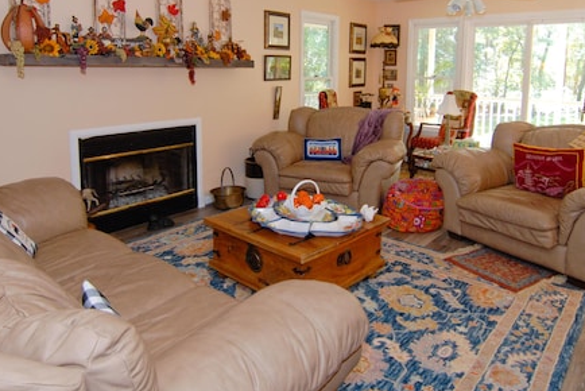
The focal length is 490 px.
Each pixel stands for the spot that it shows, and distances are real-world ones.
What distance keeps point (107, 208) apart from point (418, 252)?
2.52m

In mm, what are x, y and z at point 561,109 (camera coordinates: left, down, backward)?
(-3155, -1011, -5740)

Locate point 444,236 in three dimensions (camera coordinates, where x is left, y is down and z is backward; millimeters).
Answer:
(-1225, 327, -4003)

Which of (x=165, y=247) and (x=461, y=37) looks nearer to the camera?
(x=165, y=247)

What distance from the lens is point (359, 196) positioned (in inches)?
173

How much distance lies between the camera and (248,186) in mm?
5035

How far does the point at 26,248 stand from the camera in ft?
6.92

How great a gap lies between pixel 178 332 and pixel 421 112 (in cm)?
590

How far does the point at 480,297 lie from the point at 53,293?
2514mm

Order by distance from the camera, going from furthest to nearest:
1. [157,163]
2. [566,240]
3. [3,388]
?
[157,163], [566,240], [3,388]

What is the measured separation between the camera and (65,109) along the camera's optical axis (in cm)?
364

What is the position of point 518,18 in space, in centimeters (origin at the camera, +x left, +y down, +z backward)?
(-270, -213, -577)

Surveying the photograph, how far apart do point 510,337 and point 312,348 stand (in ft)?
5.53

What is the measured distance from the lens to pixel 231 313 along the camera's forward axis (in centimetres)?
138

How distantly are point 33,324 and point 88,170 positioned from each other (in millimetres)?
3226

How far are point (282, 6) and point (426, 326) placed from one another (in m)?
3.93

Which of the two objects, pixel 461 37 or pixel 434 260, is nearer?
pixel 434 260

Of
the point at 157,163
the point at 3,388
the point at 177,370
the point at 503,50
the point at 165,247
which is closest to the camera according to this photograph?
the point at 3,388

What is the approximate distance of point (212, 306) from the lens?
1.85 m

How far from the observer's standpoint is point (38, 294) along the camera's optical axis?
1.09 meters

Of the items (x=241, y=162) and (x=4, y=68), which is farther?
(x=241, y=162)

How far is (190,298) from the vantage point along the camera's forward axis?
1908mm

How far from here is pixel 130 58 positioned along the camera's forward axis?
12.2ft
